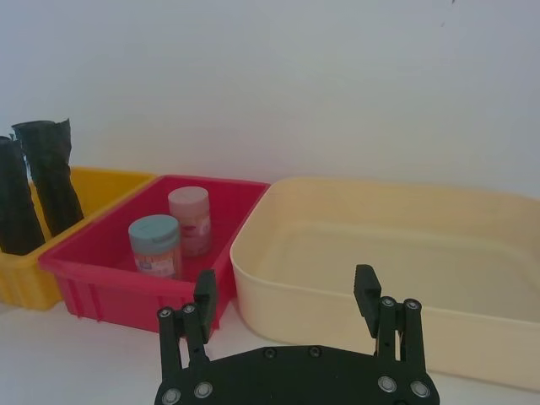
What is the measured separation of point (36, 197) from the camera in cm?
45.1

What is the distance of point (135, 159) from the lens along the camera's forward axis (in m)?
0.566

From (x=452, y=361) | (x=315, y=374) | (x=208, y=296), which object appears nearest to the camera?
(x=315, y=374)

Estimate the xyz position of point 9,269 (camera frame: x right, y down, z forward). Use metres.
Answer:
(-0.247, 0.063, 0.310)

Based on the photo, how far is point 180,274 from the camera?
0.355 meters

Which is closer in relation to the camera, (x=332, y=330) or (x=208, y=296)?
(x=208, y=296)

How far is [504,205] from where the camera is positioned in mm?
437

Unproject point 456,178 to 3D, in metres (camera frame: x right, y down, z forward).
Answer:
(0.263, -0.034, 0.468)

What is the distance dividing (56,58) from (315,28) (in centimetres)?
40.5

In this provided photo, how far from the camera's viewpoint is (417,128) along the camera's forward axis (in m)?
0.453

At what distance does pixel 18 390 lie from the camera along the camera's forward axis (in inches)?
10.60

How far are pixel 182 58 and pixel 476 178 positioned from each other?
45.3 cm

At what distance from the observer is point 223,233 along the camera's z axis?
469mm

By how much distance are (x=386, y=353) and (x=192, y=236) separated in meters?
0.314

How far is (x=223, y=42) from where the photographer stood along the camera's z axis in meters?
0.459

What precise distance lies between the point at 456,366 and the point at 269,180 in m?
0.351

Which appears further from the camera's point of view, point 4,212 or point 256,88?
point 256,88

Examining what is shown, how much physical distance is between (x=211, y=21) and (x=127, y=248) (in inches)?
12.73

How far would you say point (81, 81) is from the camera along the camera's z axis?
0.524m

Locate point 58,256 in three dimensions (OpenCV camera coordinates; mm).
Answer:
(-207, 53, 320)

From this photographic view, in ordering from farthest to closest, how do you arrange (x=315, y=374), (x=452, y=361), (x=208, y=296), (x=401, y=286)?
1. (x=401, y=286)
2. (x=452, y=361)
3. (x=208, y=296)
4. (x=315, y=374)

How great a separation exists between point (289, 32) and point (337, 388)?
17.29 inches
